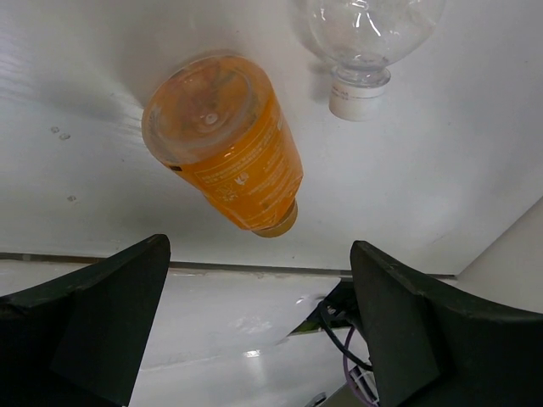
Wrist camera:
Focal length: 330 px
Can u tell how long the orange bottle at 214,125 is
~8.6 cm
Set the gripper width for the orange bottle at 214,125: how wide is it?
~5.3 cm
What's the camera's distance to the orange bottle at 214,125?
~14.0 cm
